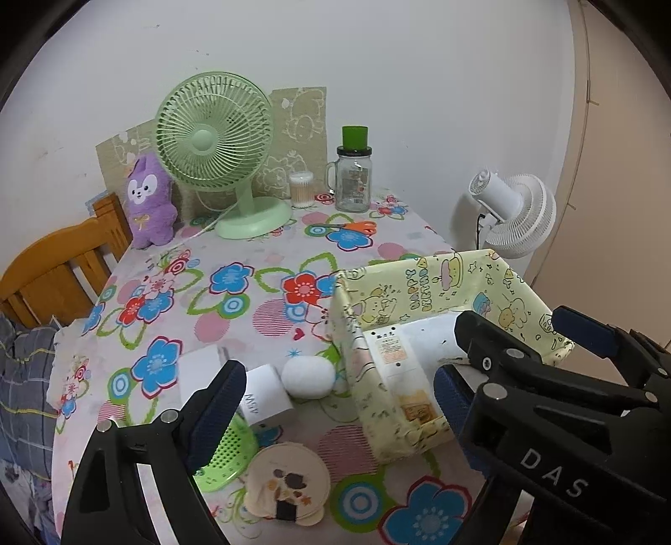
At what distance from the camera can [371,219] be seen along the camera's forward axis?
1.689ft

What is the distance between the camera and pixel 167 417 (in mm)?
65

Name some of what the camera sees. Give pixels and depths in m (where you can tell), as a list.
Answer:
- bright flowered cloth [235, 302]: 0.342 m
- plain white wall [419, 84]: 0.482 m
- wooden chair [58, 268]

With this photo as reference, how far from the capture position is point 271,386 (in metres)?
0.23

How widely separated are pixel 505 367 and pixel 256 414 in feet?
0.66

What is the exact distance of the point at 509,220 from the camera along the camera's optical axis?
2.013 ft

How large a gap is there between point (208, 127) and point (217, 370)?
1.091 ft

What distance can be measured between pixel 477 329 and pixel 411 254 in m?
0.34

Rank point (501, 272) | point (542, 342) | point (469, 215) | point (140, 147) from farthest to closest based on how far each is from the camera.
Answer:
point (469, 215), point (140, 147), point (501, 272), point (542, 342)

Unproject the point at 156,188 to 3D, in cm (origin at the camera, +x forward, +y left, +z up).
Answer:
(42.1, 39.2, 22.6)

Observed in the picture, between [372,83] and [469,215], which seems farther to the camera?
[469,215]

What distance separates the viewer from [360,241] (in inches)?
17.73

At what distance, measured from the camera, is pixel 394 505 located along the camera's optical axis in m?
0.16

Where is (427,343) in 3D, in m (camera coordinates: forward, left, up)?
(0.279, -0.101, -0.058)

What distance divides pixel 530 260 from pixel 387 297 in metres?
1.24

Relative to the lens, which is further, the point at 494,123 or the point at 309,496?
the point at 494,123

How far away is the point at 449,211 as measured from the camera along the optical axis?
0.78 metres

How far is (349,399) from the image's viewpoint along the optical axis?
242 millimetres
